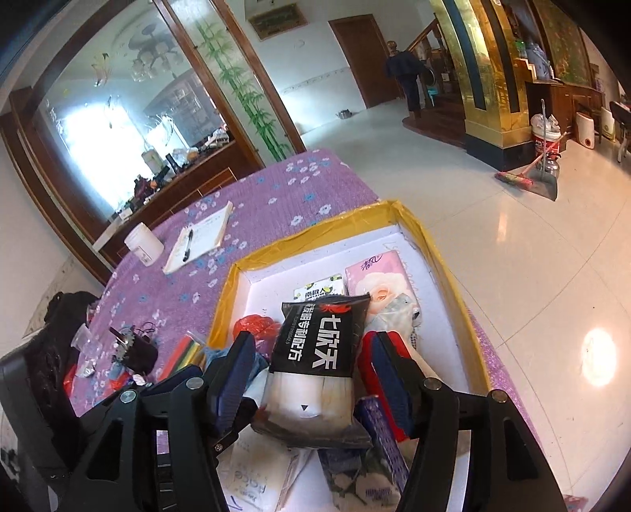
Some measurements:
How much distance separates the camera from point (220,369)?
3.3 in.
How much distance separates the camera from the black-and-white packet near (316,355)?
5.4 in.
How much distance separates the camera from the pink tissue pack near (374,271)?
8.4 in.
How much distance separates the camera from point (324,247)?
11.4 in.
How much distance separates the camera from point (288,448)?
5.1 in.
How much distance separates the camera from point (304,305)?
7.1 in.
